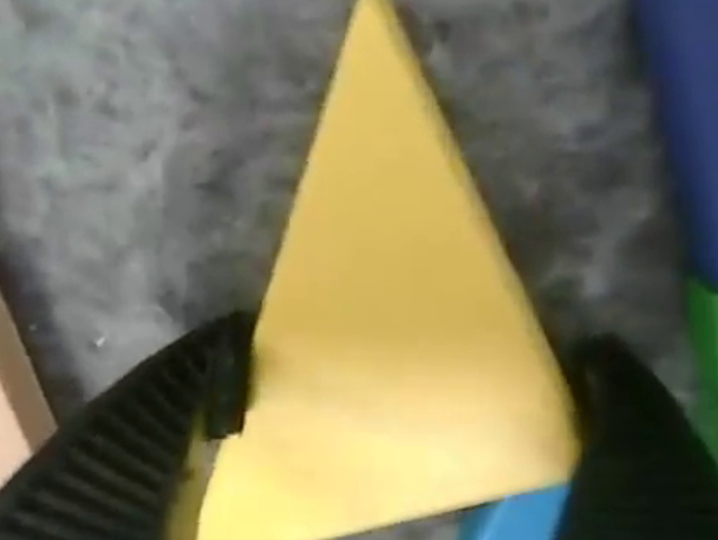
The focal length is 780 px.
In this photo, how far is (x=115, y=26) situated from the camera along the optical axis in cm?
10.0

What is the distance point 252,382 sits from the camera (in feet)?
0.383

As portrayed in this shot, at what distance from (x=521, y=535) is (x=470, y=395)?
2.5cm

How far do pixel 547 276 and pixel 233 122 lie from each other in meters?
0.049

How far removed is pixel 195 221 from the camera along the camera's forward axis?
111 mm

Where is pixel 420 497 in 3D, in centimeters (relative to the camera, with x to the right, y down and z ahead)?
(0.9, 3.3, 11.8)

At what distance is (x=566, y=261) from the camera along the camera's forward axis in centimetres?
11.0

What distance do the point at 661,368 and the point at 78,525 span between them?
3.21 inches

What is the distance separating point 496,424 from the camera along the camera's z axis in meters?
0.111

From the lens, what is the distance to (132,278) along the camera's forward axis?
11.6 cm

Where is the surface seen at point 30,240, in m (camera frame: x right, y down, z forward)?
(-0.048, -0.004, 0.114)

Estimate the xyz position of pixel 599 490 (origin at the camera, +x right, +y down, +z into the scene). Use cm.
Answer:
(2.7, 2.4, 9.0)

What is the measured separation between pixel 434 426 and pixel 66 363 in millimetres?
58

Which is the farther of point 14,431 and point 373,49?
point 14,431

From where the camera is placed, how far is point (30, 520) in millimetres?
85

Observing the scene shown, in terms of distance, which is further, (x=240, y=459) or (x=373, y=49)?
(x=240, y=459)

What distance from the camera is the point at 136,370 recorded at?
107mm

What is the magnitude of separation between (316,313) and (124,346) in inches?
1.30

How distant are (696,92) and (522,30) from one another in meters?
0.022

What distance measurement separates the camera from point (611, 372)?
0.109 metres
